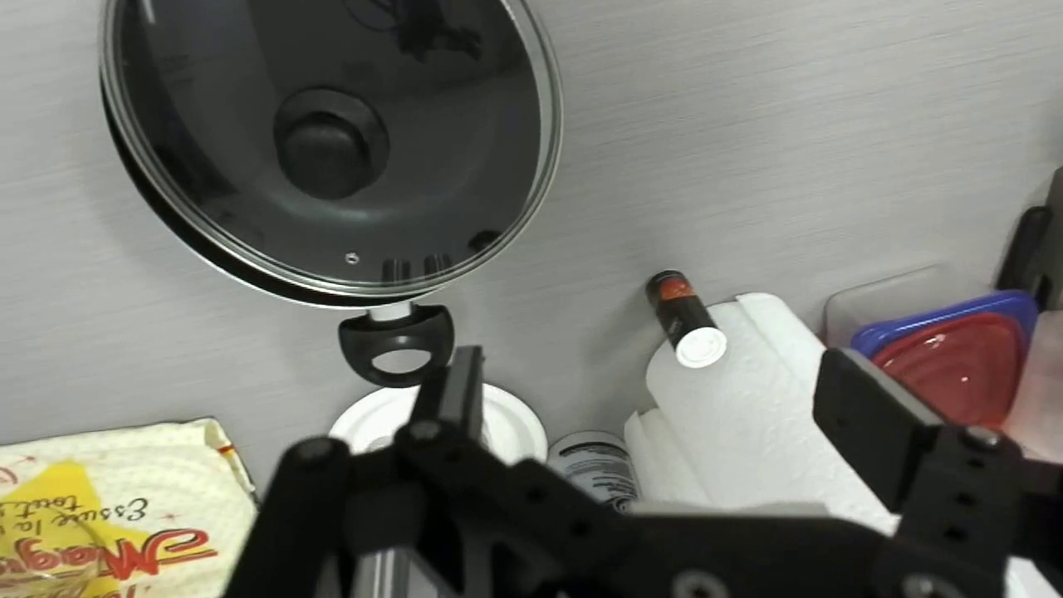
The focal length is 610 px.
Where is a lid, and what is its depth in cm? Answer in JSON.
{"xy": [448, 182], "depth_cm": 44.8}
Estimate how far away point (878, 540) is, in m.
0.091
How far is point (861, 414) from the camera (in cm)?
14.0
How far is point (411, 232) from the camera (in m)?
0.437
